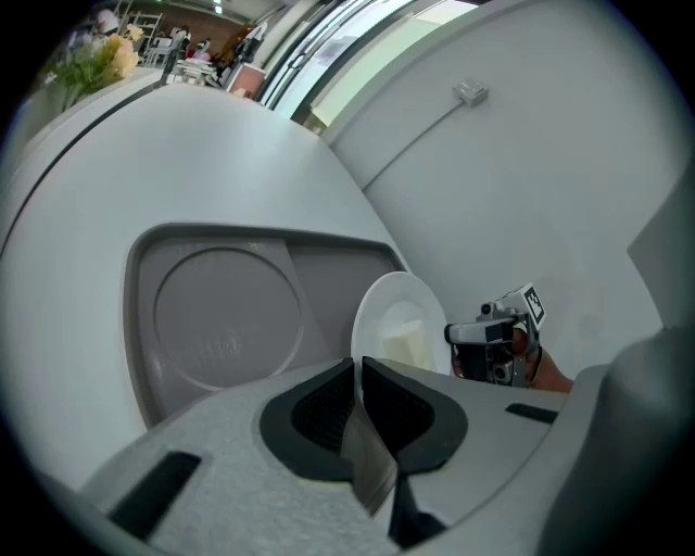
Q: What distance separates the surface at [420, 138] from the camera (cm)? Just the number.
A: 41.8
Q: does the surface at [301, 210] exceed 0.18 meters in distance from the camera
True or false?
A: True
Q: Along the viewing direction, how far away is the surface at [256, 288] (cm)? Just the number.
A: 10.8
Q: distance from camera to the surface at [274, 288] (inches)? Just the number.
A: 4.6
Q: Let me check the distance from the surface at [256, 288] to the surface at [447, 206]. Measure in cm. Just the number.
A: 51.7
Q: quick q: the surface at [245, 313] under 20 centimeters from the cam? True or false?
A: True
